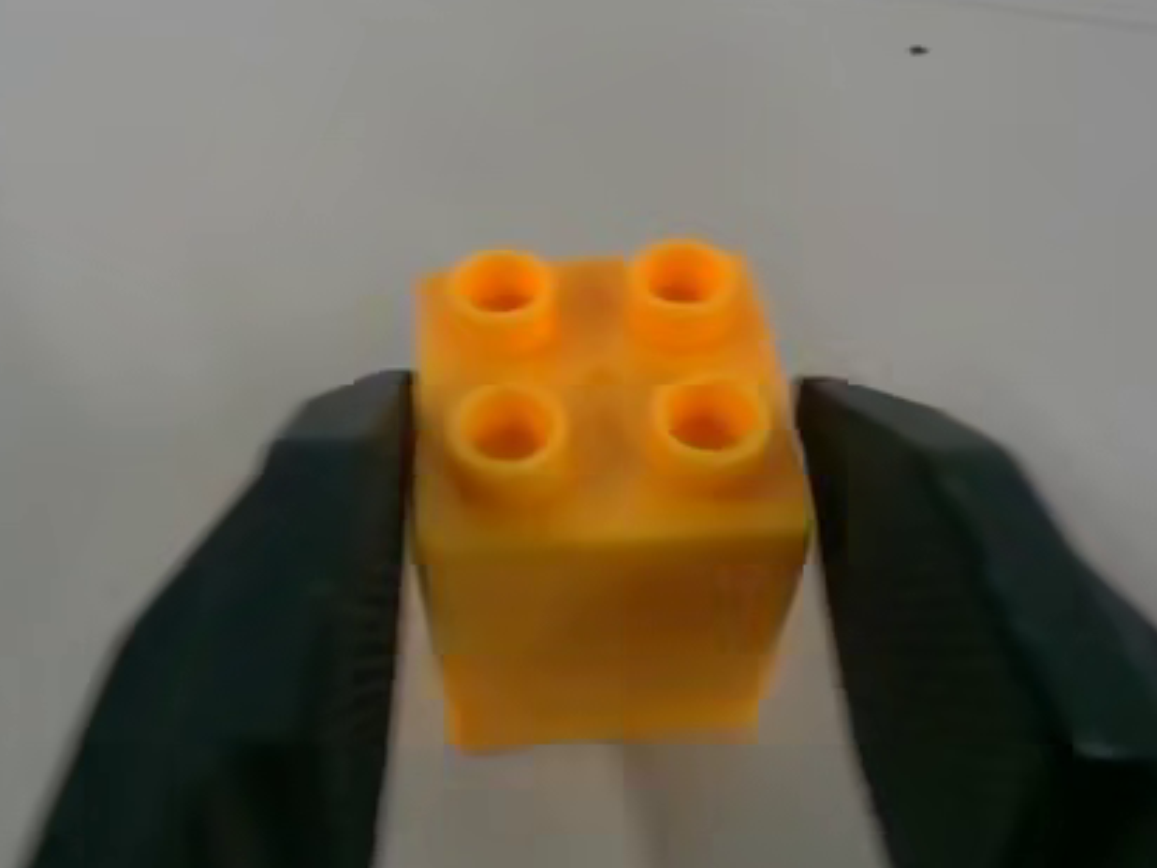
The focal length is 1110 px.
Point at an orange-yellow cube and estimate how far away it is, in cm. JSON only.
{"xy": [610, 492], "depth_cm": 9.0}
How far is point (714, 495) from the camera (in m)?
0.09
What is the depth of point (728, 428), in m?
0.09
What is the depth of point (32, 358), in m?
0.14
